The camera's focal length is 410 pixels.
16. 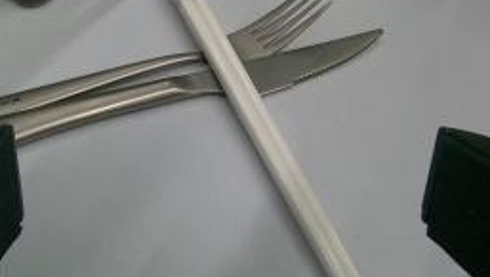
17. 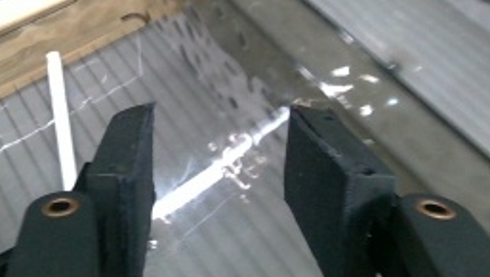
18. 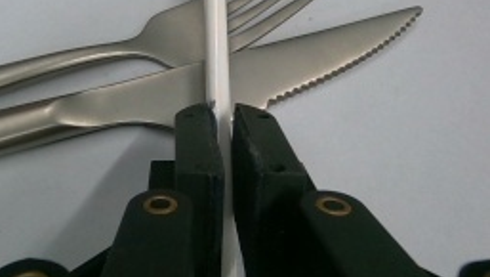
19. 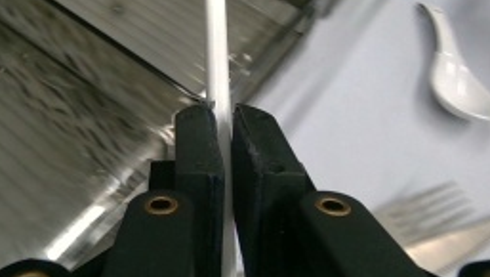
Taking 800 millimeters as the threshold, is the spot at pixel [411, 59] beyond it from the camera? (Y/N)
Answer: N
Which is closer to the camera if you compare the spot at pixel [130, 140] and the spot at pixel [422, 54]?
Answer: The spot at pixel [130, 140]
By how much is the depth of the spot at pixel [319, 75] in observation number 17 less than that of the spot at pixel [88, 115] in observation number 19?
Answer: 50 millimeters
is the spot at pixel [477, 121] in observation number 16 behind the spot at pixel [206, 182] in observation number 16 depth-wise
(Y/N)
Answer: Y
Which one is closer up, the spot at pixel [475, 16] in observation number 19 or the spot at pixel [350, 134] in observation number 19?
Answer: The spot at pixel [350, 134] in observation number 19
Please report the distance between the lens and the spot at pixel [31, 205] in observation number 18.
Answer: Roughly 98 millimeters
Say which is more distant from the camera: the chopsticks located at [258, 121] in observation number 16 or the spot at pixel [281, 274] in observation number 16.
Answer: The chopsticks located at [258, 121] in observation number 16
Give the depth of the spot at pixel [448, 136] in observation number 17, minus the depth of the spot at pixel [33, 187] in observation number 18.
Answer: 59 millimeters
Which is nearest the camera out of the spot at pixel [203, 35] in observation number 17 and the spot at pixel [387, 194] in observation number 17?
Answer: The spot at pixel [387, 194] in observation number 17
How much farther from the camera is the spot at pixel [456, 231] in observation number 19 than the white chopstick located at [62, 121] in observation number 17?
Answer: 52 millimeters
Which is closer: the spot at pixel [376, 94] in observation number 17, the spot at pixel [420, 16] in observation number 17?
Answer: The spot at pixel [376, 94] in observation number 17
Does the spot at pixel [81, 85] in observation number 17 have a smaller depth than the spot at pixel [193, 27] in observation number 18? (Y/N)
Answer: N
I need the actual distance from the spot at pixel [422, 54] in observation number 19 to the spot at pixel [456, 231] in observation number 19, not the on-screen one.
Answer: Roughly 142 millimeters
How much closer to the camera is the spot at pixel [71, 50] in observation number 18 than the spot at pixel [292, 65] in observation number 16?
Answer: 95 millimeters
